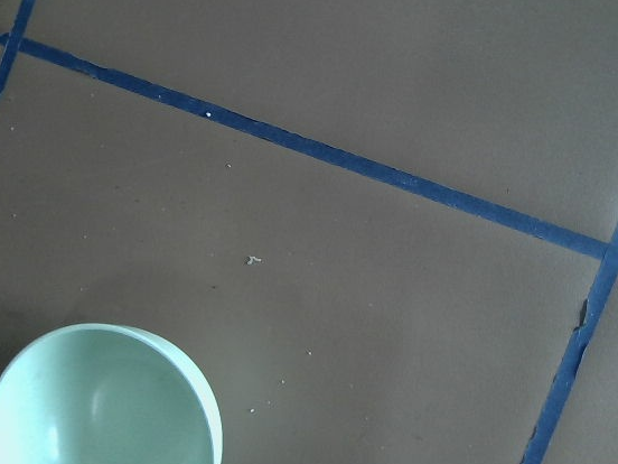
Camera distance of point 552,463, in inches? 11.4 inches.
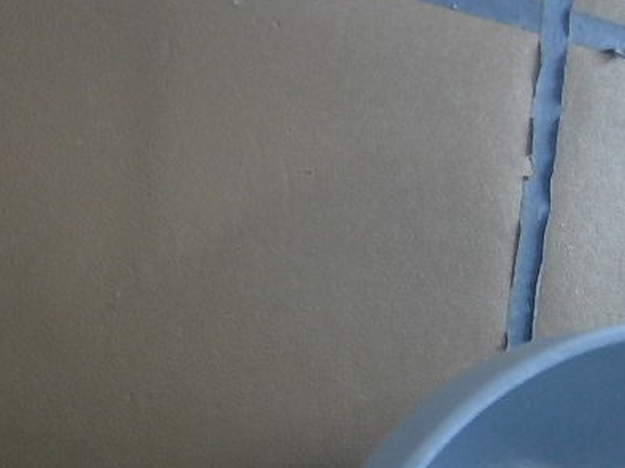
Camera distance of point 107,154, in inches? 6.8 inches.
